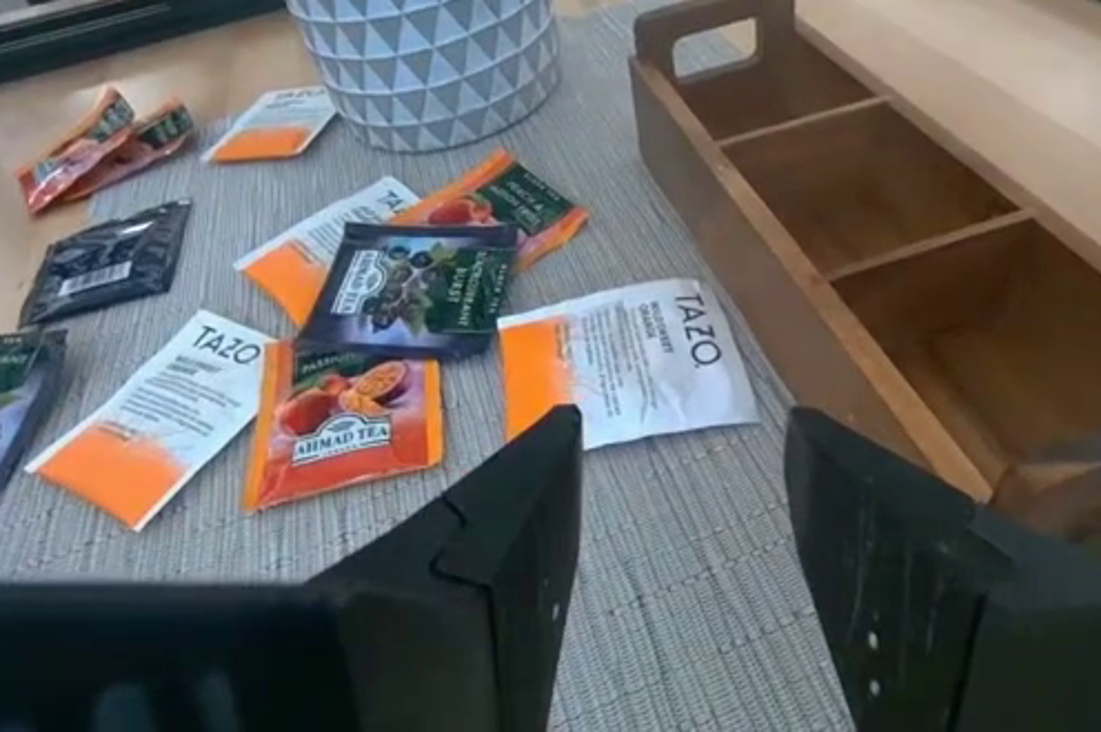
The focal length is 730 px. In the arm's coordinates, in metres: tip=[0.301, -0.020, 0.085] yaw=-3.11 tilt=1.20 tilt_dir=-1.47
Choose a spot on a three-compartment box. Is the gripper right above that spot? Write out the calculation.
Three-compartment box: at (915, 267)
Spot straight below the gripper: (729, 684)
Gap right in the picture ≈ 0.061 m
Gap up in the picture ≈ 0.088 m
Picture right, in the arm's axes = (cos(yaw), sin(yaw)) = (cos(-3.11), sin(-3.11)) = (-1.000, -0.032)
Picture up, in the arm's axes = (-sin(yaw), cos(yaw)) = (0.032, -1.000)
Move = gap right × picture right + gap up × picture up = 0.061 × (-1.000, -0.032) + 0.088 × (0.032, -1.000) = (-0.058, -0.090) m
Goal = tip + move = (0.301, -0.020) + (-0.058, -0.090) = (0.243, -0.110) m
Distance to move = √((-0.058)² + (-0.090)²) = 0.107 m
Lined up (within 0.02 m)? 0.107 ≥ 0.02, so no
